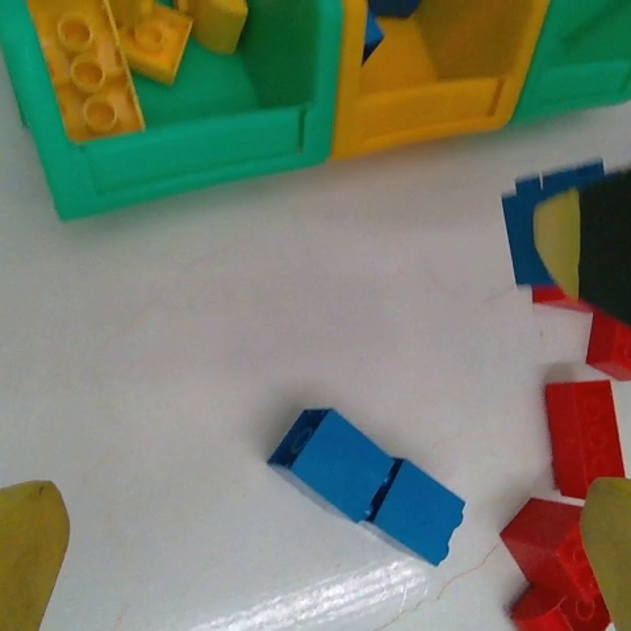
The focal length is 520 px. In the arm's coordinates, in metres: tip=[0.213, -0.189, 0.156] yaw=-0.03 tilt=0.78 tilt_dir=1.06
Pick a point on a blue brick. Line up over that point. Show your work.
Blue brick: pixel (333, 459)
Going straight down, the gripper lands at: (184, 466)
Error right in the image ≈ 0.055 m
Error up in the image ≈ 0.003 m
Image right, in the arm's axes = (cos(yaw), sin(yaw)) = (cos(-0.03), sin(-0.03)) = (1.000, -0.030)
Image up, in the arm's axes = (-sin(yaw), cos(yaw)) = (0.030, 1.000)
Move = error right × image right + error up × image up = 0.055 × (1.000, -0.030) + 0.003 × (0.030, 1.000) = (0.055, 0.001) m
Target = tip + move = (0.213, -0.189) + (0.055, 0.001) = (0.268, -0.188) m
Distance to move = √(0.055² + 0.001²) = 0.055 m
Lined up to begin with (within 0.02 m)? 0.055 ≥ 0.02, so no
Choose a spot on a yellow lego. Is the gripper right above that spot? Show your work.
Yellow lego: pixel (75, 29)
Going straight down, the gripper lands at: (184, 466)
Error right in the image ≈ -0.058 m
Error up in the image ≈ 0.171 m
Image right, in the arm's axes = (cos(yaw), sin(yaw)) = (cos(-0.03), sin(-0.03)) = (1.000, -0.030)
Image up, in the arm's axes = (-sin(yaw), cos(yaw)) = (0.030, 1.000)
Move = error right × image right + error up × image up = -0.058 × (1.000, -0.030) + 0.171 × (0.030, 1.000) = (-0.053, 0.173) m
Target = tip + move = (0.213, -0.189) + (-0.053, 0.173) = (0.160, -0.016) m
Distance to move = √((-0.053)² + 0.173²) = 0.181 m
Lined up (within 0.02 m)? 0.181 ≥ 0.02, so no
